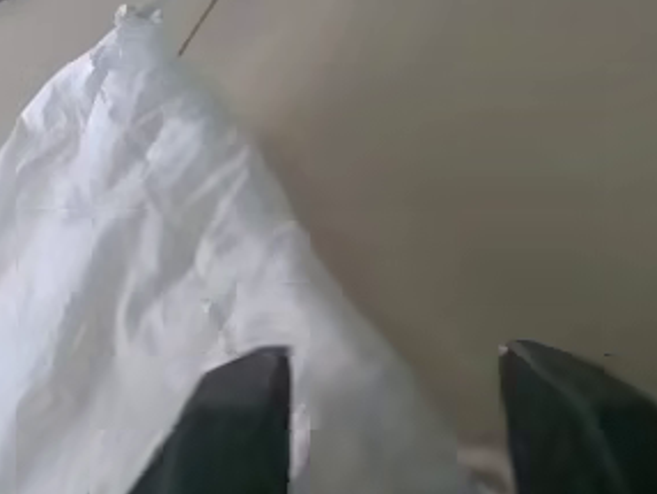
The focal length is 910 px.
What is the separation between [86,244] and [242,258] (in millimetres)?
37

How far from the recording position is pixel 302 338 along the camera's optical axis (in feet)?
0.42

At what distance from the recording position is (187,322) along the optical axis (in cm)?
14.1

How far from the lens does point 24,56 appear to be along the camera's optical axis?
33.4cm

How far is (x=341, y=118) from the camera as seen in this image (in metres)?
0.18

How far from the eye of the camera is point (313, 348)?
0.409ft

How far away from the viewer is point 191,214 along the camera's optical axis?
0.15 metres

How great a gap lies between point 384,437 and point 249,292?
0.133 ft

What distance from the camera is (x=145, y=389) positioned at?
0.14 m

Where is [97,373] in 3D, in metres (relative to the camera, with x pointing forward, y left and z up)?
(0.146, 0.038, -0.021)

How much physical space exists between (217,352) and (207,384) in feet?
0.17

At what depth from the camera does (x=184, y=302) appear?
14.3 centimetres

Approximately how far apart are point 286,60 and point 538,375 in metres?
0.13

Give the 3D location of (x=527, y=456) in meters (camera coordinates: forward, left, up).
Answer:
(0.091, -0.020, -0.021)

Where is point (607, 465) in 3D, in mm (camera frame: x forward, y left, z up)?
(73, -23, -18)

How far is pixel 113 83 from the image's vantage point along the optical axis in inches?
8.07

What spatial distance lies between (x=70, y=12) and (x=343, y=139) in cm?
18.8

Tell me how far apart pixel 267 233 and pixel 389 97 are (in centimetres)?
4.5
